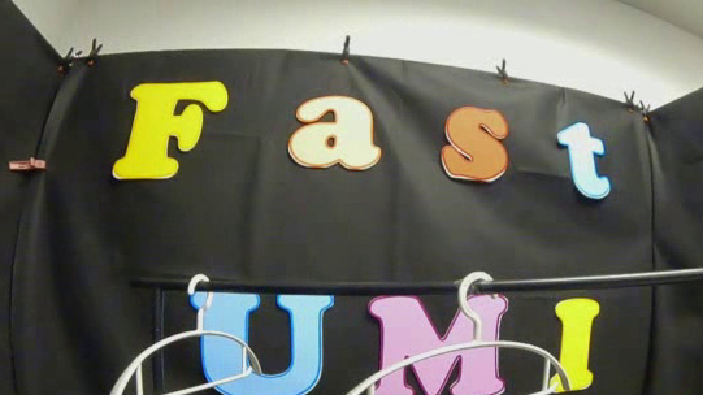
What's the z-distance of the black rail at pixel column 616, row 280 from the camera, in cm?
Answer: Approximately 41.4 centimeters.
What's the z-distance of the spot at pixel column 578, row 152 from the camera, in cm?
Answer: Maybe 118.1 centimeters.
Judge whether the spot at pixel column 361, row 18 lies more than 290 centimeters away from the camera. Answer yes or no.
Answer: No
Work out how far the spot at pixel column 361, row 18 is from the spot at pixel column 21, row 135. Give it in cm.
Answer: About 139.5 centimeters, straight-line.
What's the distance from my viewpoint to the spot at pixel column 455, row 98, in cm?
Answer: I'd estimate 118.5 centimeters.
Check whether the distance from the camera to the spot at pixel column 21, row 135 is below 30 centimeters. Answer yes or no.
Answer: No
